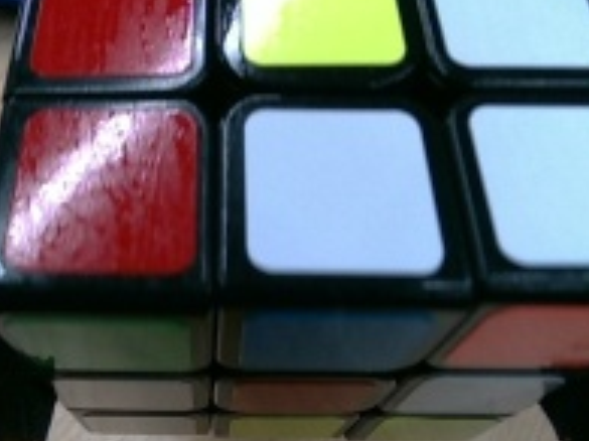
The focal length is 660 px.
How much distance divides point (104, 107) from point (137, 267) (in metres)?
0.016

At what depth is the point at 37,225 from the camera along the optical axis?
53 millimetres

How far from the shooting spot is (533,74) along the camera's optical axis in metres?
0.065

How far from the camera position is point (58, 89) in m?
0.059

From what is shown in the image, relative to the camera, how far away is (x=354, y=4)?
0.215ft

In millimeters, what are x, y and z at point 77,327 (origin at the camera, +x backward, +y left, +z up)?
(-56, 19, -9)

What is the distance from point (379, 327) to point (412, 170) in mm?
14

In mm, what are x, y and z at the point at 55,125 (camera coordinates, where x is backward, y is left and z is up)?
(-57, 22, 9)

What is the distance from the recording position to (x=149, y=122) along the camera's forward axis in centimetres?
5.8

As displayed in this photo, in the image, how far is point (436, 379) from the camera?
76 mm

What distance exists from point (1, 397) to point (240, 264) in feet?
0.141

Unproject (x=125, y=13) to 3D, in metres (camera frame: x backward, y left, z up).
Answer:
(-0.062, 0.017, 0.020)

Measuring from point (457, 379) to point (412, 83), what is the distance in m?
0.033

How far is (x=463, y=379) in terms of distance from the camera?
7.6 cm

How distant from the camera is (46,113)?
5.8 centimetres

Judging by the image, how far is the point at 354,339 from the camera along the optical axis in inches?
2.45

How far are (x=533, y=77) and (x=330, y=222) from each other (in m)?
0.025
